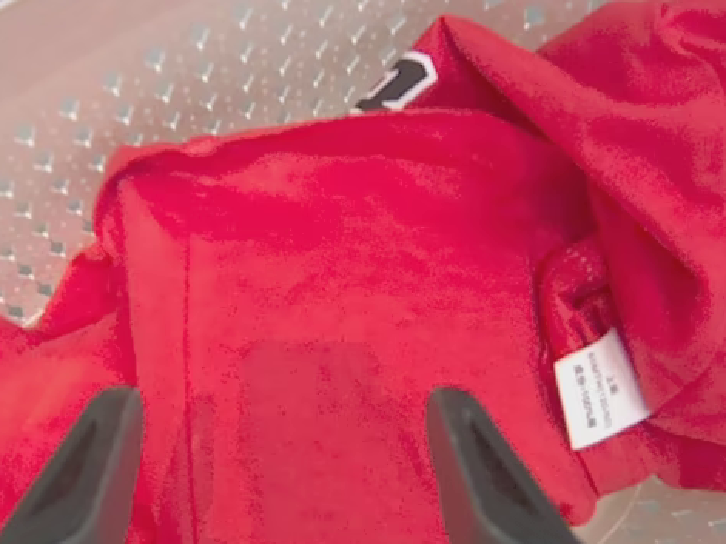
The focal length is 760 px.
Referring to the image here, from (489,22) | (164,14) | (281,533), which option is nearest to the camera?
(281,533)

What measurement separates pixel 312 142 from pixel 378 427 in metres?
0.077

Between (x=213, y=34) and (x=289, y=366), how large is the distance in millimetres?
96

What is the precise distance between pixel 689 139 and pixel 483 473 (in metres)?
0.130

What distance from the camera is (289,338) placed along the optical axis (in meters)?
0.191

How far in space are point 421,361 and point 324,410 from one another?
2.8 cm

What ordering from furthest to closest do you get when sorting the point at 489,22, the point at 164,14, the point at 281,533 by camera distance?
the point at 489,22
the point at 164,14
the point at 281,533

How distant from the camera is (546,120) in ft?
0.640

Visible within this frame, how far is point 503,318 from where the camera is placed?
0.199 m

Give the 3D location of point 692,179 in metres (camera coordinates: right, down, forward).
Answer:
(0.076, -0.021, 0.182)

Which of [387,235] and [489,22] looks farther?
[489,22]

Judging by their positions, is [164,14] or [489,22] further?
[489,22]

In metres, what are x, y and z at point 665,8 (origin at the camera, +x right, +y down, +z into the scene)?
(0.071, -0.062, 0.191)

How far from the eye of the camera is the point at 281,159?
203 millimetres

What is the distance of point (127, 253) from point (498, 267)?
0.319ft

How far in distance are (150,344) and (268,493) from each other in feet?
0.158

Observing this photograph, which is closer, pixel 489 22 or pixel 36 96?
pixel 36 96

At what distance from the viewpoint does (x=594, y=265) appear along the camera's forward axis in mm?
199

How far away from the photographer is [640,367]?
192 millimetres

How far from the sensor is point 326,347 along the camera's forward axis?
192mm

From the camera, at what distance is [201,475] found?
0.175 m

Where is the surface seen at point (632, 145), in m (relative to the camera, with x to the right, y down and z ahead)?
(0.063, -0.029, 0.186)

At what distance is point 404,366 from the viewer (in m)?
0.193
